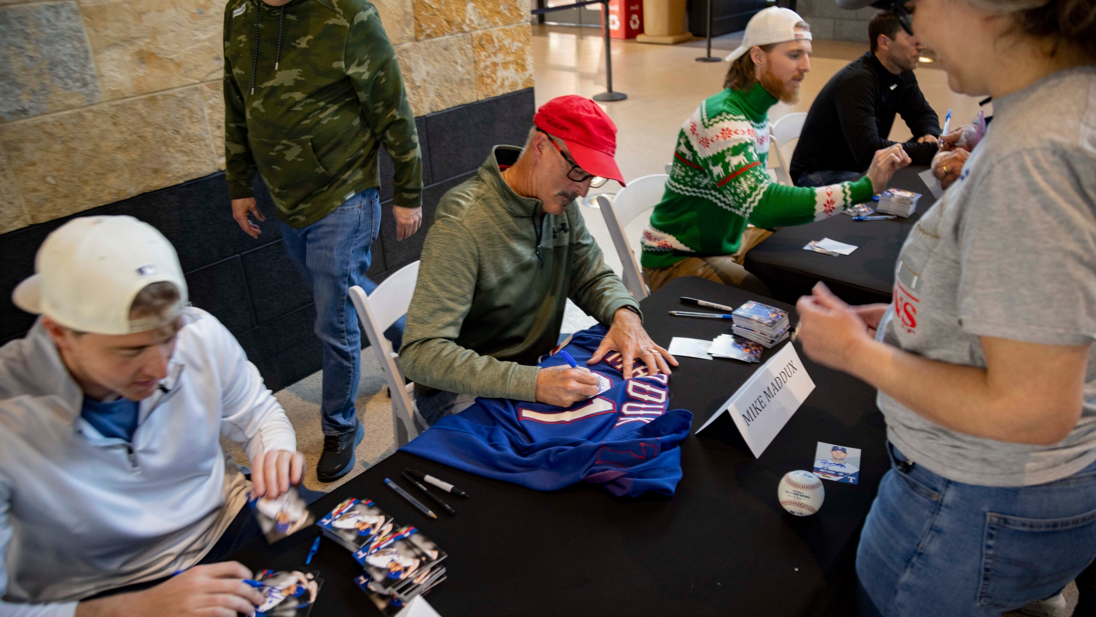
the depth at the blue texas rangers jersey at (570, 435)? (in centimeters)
About 163.3 centimeters
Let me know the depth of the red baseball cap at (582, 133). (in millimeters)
About 1866 millimeters
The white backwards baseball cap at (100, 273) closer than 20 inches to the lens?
No
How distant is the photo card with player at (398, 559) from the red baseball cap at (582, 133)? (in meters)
About 0.947 meters
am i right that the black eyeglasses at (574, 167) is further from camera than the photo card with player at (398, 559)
Yes
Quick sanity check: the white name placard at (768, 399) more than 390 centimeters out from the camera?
No
